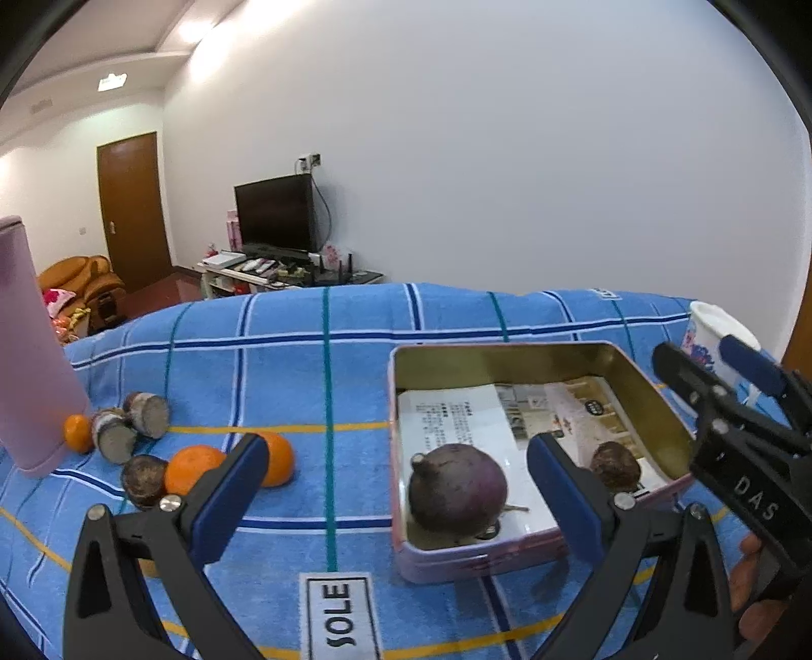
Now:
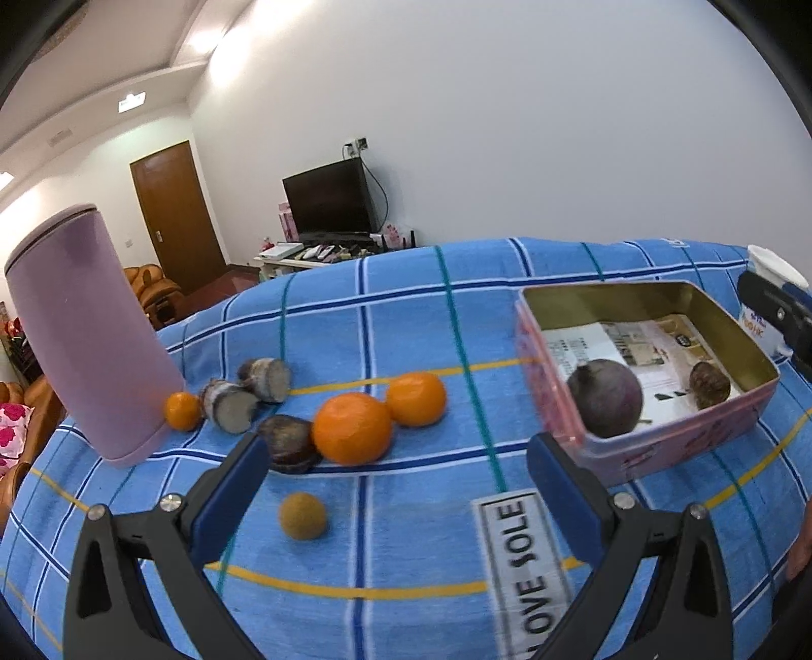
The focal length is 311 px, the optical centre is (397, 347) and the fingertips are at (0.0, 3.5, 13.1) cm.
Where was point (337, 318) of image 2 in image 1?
[216, 358]
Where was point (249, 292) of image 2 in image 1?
[151, 318]
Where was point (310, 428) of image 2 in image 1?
[164, 476]
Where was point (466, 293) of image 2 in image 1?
[346, 344]
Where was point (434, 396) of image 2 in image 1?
[281, 458]
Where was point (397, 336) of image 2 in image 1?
[270, 384]
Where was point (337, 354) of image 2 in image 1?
[213, 396]
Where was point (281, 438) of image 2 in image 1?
[141, 480]
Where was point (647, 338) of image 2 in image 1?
[549, 405]
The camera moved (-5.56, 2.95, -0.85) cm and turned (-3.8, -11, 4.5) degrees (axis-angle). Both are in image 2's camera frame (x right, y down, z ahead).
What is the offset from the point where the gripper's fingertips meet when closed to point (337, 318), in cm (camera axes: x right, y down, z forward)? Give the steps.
Same point in image 1: (216, 358)
Lens distortion: too large to triangulate
Estimated depth ≈ 27.5 cm
Right of the camera = (x − centre x) × depth / focal length = (337 − 397) × 27.5 / 311 = -5.3 cm
Down from the camera = (y − centre y) × depth / focal length = (318 − 347) × 27.5 / 311 = -2.6 cm
Offset = (right, down, depth) − fingertips = (-5.3, -2.6, 27.5) − (0.0, 3.5, 13.1) = (-5.3, -6.1, 14.4) cm
If I closed now, would that point be between the fingertips? no
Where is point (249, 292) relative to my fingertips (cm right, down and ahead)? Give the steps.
Same point in image 1: (151, 318)
Lens distortion: too large to triangulate
Estimated depth ≈ 31.0 cm
Right of the camera ≈ -16.1 cm
Down from the camera ≈ -6.0 cm
Offset = (right, down, depth) − fingertips = (-16.1, -6.0, 31.0) − (0.0, 3.5, 13.1) = (-16.1, -9.5, 17.9) cm
If I closed now, would that point be between the fingertips? no
